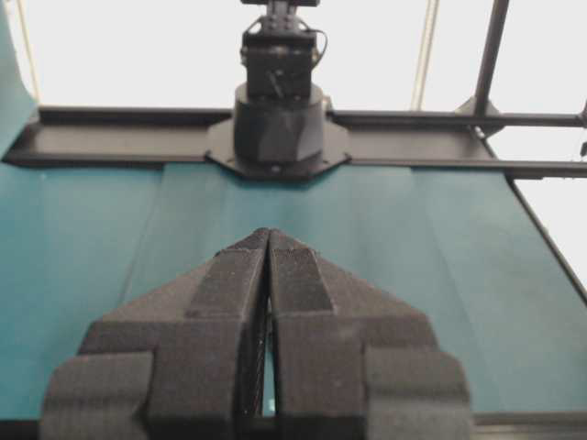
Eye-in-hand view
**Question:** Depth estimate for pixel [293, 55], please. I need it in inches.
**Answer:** 24.8 in

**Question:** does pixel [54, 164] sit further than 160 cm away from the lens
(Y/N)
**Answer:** N

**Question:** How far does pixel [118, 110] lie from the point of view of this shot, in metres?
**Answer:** 0.849 m

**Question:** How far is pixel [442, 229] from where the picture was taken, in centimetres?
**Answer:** 60.3 cm

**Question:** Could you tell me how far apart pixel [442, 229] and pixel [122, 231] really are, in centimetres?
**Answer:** 32.9 cm

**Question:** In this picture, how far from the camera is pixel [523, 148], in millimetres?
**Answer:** 853 mm

